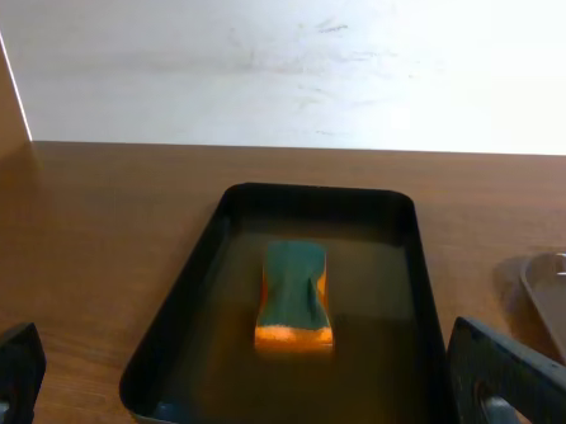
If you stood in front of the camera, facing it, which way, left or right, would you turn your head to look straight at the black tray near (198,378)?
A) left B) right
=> B) right
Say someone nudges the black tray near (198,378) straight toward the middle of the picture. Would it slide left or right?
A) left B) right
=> B) right
